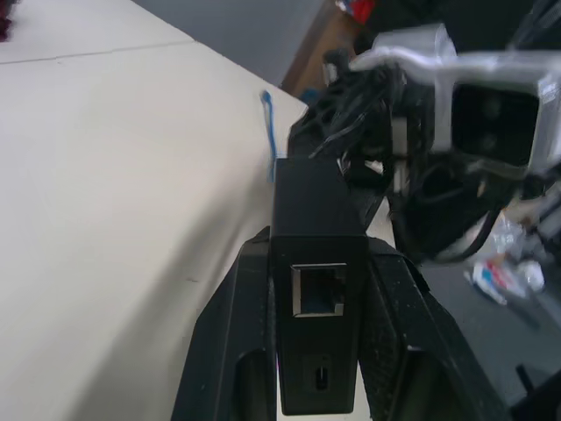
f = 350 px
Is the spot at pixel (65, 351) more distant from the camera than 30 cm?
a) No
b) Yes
a) No

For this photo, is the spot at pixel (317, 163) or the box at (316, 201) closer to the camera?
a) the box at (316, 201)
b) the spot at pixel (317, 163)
a) the box at (316, 201)

